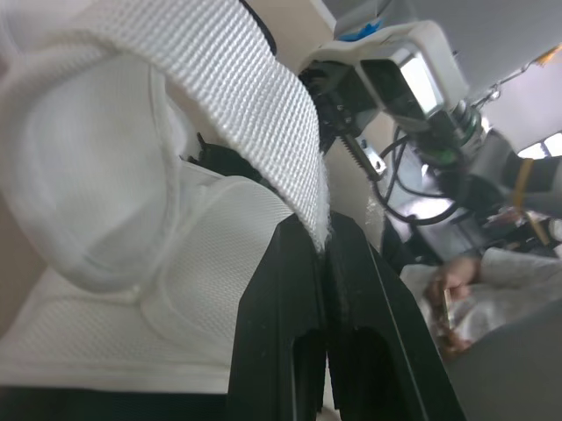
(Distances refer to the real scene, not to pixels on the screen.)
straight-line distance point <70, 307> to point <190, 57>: 9 cm
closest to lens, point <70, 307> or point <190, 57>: point <190, 57>
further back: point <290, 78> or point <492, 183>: point <492, 183>
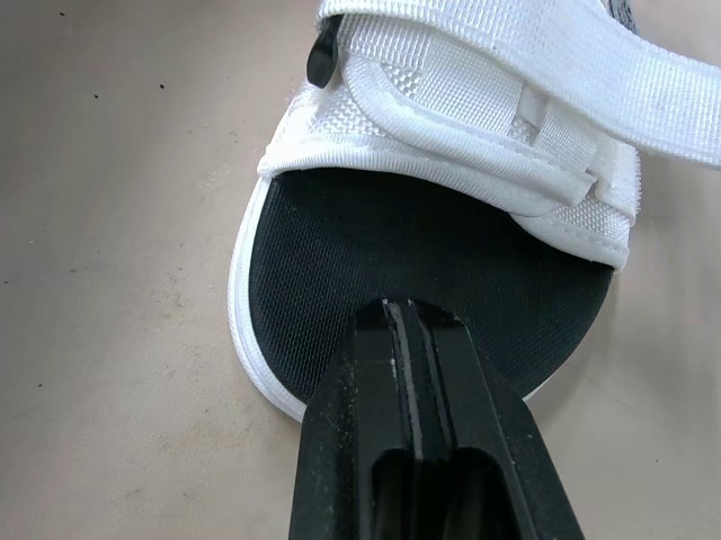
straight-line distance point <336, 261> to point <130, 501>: 7 cm
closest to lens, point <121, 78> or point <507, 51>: point <507, 51>
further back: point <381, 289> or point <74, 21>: point <74, 21>
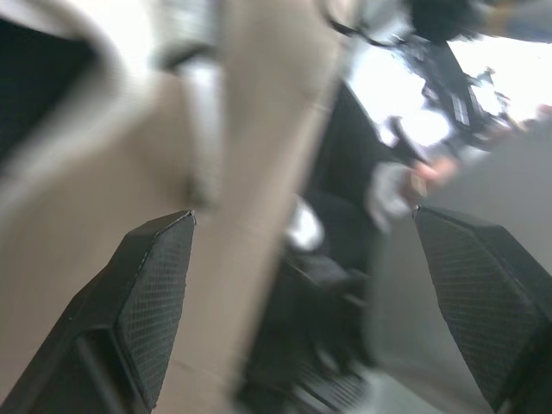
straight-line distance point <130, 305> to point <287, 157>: 18 cm
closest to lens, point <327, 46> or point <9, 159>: point <9, 159>
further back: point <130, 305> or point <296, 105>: point <296, 105>
